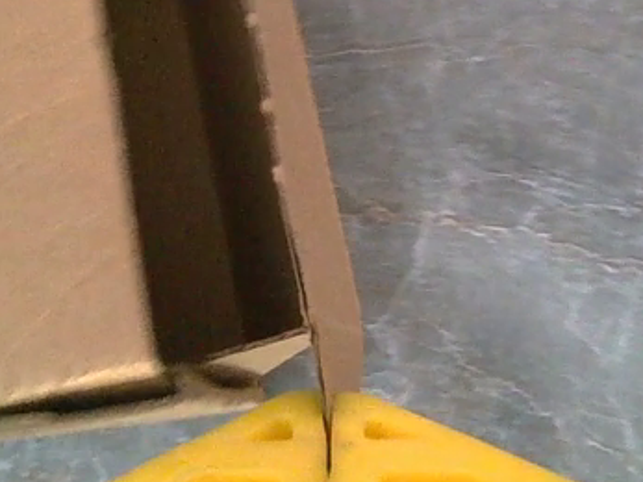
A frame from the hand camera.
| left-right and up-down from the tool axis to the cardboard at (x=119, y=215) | 3.4cm to the left / 1.3cm up |
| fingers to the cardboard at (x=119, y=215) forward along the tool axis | 3.2cm |
